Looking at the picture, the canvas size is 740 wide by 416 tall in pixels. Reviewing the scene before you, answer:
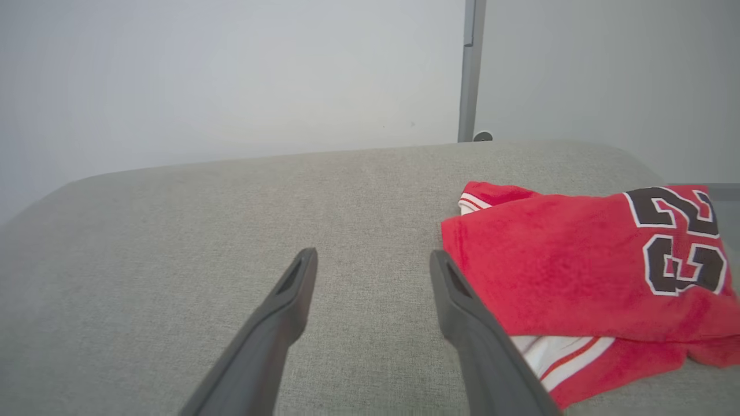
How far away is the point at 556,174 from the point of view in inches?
13.86

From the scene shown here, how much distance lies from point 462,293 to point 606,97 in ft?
2.60

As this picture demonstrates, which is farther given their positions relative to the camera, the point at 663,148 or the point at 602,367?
the point at 663,148

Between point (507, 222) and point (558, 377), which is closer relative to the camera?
point (558, 377)

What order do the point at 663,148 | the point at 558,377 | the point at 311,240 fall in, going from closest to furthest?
the point at 558,377, the point at 311,240, the point at 663,148

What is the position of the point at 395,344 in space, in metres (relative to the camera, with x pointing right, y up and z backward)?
(0.020, -0.105, -0.217)

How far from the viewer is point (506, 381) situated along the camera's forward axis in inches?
2.45

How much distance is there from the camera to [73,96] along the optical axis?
2.189 ft

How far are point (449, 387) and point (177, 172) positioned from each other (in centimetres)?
53.8

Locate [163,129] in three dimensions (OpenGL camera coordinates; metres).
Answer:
(-0.515, 0.196, -0.705)

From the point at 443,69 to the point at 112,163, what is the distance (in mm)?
915

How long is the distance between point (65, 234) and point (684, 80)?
1187 mm

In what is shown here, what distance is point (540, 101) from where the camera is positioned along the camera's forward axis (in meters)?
0.65

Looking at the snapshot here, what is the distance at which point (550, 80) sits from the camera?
2.037 ft

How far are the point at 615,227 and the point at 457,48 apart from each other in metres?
0.45

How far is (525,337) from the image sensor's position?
0.19 metres

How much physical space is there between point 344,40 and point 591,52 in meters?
0.51

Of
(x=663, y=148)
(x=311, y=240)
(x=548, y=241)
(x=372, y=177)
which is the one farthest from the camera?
(x=663, y=148)

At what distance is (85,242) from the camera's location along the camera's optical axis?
14.69 inches

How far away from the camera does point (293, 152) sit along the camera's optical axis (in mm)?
713

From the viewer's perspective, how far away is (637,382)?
0.586 ft

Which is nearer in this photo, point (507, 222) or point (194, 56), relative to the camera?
point (507, 222)

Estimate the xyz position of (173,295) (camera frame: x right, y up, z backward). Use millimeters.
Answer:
(-192, -87, -277)
